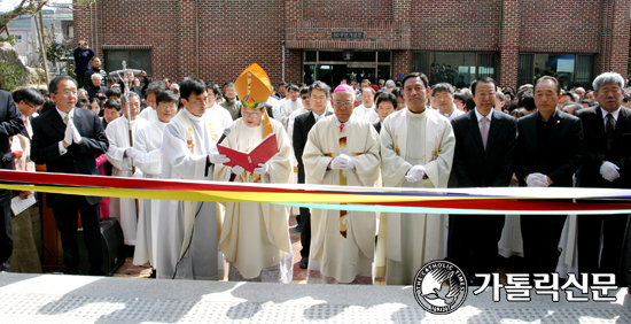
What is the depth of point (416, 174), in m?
4.20
